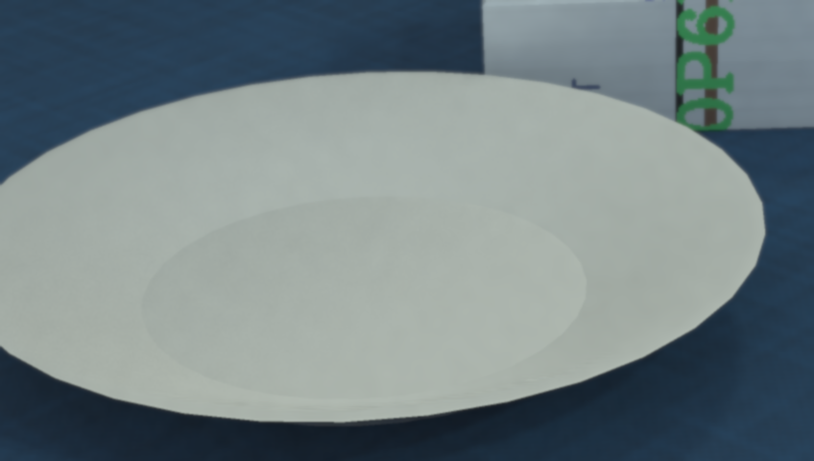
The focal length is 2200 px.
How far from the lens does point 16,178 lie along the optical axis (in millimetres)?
471

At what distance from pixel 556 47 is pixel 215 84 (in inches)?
3.94

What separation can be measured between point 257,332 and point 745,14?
0.493ft

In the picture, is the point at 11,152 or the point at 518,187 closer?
the point at 518,187

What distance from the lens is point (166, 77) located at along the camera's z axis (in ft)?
1.89

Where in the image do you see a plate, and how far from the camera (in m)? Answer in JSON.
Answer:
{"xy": [368, 247], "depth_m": 0.469}

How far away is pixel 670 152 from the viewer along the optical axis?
47.2 cm

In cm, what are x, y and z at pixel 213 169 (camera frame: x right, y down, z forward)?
(-4.3, -1.4, 49.3)

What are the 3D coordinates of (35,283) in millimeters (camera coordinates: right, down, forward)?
(-74, 11, 438)

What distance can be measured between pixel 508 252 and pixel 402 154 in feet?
0.16

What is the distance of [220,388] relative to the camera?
0.41 metres

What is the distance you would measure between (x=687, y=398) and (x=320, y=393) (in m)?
0.07

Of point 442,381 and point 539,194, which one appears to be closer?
point 442,381

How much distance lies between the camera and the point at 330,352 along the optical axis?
427mm

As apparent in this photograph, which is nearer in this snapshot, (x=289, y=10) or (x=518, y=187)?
(x=518, y=187)

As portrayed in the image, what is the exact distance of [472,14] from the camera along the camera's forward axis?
608mm

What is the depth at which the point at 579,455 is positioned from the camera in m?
0.40

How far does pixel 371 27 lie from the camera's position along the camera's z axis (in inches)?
23.75
